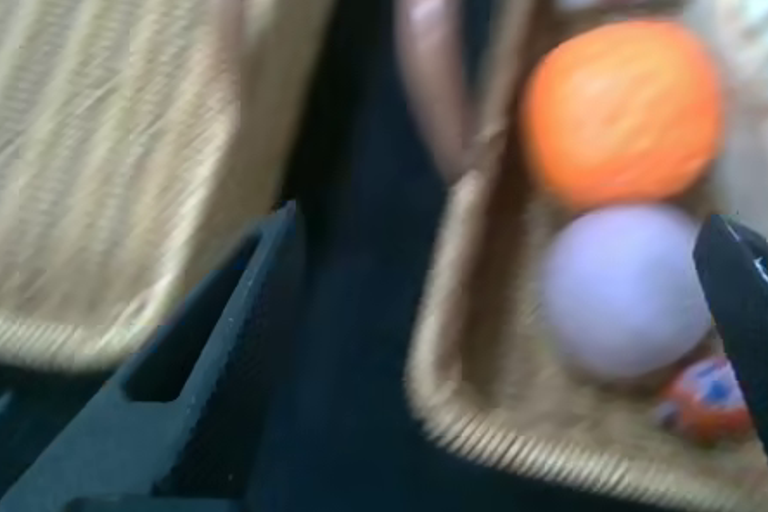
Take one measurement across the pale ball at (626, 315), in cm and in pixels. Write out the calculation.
True size ≈ 6.4 cm
Opposite edges: (609, 208), (636, 379)
Size in the image = √((636 - 609)² + (379 - 208)²) = 173 px
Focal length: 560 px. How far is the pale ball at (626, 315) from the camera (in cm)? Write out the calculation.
Depth = focal length · true size / size in the image = 560 · 6.4 / 173 = 20.7 cm
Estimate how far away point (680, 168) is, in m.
0.199
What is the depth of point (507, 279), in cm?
25.0
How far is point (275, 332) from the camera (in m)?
0.111
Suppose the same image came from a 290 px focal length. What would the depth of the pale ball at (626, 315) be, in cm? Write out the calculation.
Depth = focal length · true size / size in the image = 290 · 6.4 / 173 = 10.7 cm
